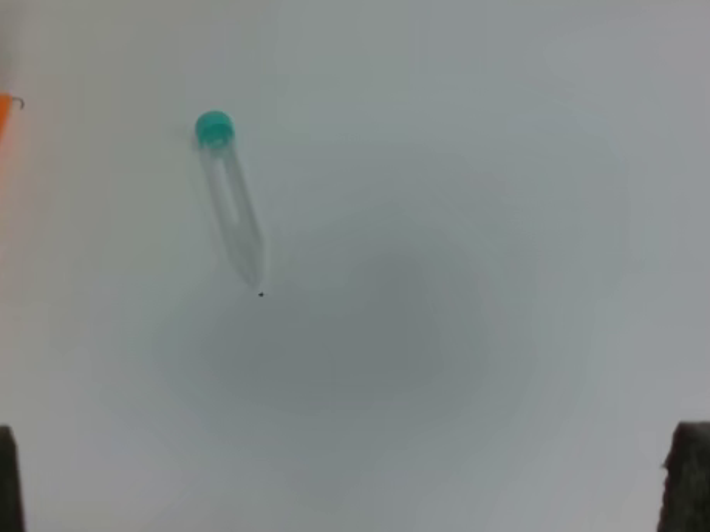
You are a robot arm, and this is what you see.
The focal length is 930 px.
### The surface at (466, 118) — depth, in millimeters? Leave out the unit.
544

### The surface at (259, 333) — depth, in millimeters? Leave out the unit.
452

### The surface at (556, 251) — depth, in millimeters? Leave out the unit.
479

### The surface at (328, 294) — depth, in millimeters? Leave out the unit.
465

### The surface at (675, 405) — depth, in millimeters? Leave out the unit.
420

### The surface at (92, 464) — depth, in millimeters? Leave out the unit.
410

